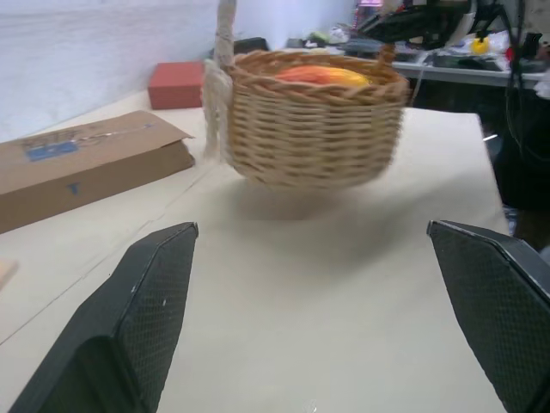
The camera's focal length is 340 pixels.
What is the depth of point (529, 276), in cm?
6.3
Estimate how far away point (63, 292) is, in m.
0.303
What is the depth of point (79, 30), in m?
0.689
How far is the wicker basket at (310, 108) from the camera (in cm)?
32.5
